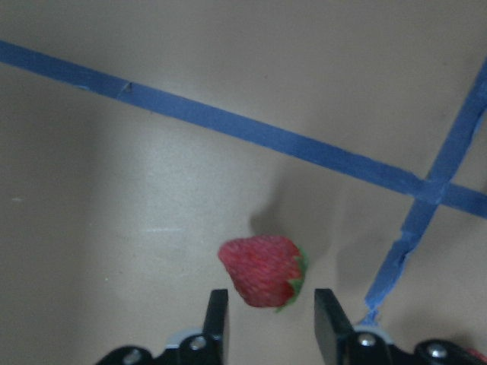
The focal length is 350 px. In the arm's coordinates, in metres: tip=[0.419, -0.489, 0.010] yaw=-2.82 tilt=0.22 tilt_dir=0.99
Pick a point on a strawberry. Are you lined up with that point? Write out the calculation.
Strawberry: at (263, 271)
Where the gripper would land: (274, 294)
Offset right in the picture ≈ -0.002 m
Offset up in the picture ≈ 0.026 m
Picture right, in the arm's axes = (cos(yaw), sin(yaw)) = (cos(-2.82), sin(-2.82)) = (-0.949, -0.316)
Picture up, in the arm's axes = (-sin(yaw), cos(yaw)) = (0.316, -0.949)
Move = offset right × picture right + offset up × picture up = -0.002 × (-0.949, -0.316) + 0.026 × (0.316, -0.949) = (0.010, -0.024) m
Target = tip + move = (0.419, -0.489) + (0.010, -0.024) = (0.429, -0.513) m
Length of the move = √(0.010² + (-0.024)²) = 0.026 m
Lined up (within 0.02 m)? 0.026 ≥ 0.02, so no
